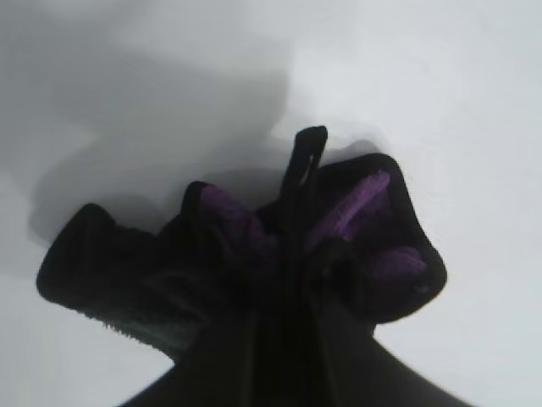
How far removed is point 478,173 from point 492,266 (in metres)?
0.046

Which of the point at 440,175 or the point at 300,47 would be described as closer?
the point at 300,47

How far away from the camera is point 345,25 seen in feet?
0.463

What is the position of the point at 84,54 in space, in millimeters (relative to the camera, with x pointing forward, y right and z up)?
(122, -53, 39)

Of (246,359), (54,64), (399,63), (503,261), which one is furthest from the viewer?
(503,261)

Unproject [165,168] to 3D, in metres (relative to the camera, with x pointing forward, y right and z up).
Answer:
(0.137, -0.034, 0.008)

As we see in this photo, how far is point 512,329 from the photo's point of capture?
0.692 feet

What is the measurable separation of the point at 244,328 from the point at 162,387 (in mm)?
23

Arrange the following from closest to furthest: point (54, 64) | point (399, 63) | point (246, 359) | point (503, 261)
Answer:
point (246, 359)
point (54, 64)
point (399, 63)
point (503, 261)

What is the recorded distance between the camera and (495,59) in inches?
6.34

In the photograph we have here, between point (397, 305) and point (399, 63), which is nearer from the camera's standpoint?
point (397, 305)

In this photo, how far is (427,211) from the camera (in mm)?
172

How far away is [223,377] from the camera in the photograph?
0.071m

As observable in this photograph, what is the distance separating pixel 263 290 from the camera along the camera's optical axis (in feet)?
0.352

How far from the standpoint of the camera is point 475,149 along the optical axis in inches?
6.68

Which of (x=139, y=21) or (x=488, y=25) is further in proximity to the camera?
(x=488, y=25)

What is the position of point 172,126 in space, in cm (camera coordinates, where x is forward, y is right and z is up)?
(13.4, -3.1, 2.1)

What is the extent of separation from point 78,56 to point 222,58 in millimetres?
40

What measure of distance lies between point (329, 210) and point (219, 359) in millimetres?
63

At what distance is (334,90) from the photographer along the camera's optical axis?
0.478ft

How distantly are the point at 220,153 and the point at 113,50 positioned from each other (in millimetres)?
42

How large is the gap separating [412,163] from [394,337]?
8.0cm

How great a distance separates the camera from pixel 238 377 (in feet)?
0.233
